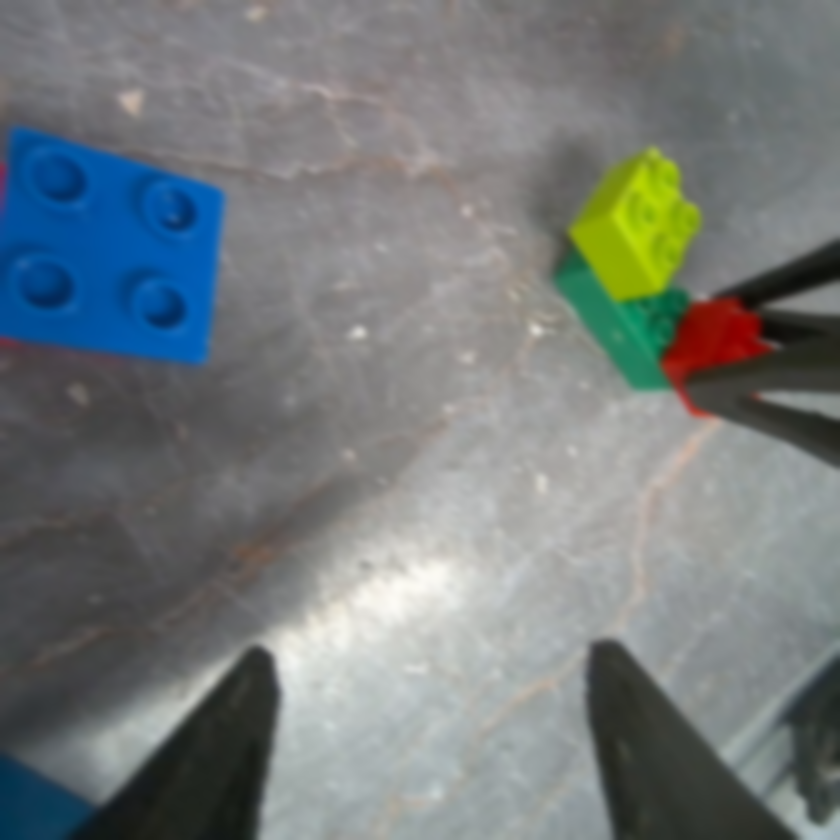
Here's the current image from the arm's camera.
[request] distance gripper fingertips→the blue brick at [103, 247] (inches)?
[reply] 3.8
